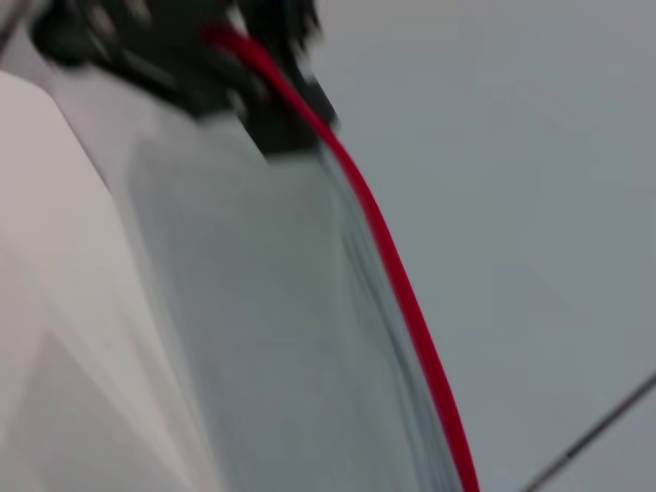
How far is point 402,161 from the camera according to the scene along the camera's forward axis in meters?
0.379

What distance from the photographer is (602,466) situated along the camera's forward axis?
12.54 inches

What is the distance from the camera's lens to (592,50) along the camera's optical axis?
0.363 metres

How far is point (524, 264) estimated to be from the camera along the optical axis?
1.187ft

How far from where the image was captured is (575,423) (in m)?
0.331

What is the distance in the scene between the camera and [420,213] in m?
0.374

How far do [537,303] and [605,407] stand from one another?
0.064 meters

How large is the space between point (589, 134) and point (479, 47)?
0.273 ft

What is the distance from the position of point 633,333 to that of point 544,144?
11.7cm

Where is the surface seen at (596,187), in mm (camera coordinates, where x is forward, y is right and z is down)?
(348, 145, -34)

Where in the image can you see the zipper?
(400,288)

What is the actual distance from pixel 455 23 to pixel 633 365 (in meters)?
0.220

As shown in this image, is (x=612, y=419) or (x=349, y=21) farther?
(x=349, y=21)

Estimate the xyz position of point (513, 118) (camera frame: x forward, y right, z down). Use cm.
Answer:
(37.0, 10.6, -7.7)

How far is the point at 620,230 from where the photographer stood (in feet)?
1.104

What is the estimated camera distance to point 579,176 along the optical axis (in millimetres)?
354
